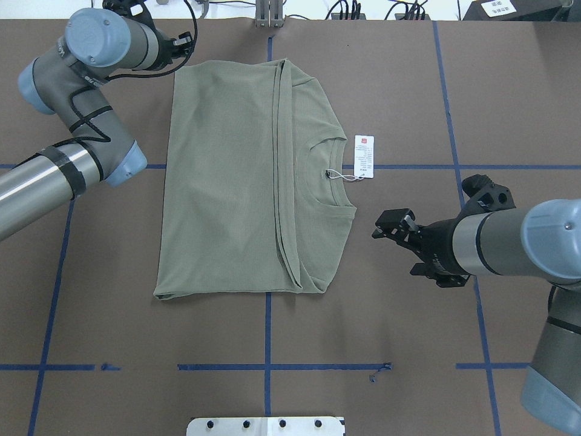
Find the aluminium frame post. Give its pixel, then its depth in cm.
(269, 13), 99.1 cm
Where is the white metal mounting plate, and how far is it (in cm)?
(301, 426), 70.8 cm
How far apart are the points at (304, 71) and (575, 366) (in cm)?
77.7
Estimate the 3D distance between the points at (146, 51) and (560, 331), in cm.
68.3
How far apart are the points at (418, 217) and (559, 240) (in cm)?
47.4
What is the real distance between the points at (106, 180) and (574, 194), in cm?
91.7
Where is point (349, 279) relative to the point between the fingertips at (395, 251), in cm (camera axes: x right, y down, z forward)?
-5.5, 6.5, 12.3
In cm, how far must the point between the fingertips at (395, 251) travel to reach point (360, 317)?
16.6
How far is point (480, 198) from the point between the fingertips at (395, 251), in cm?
17.5
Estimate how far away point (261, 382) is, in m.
0.750
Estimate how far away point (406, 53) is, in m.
1.013
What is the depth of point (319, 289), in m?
0.795
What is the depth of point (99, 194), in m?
0.867
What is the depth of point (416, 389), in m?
0.745
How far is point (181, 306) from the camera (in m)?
0.794
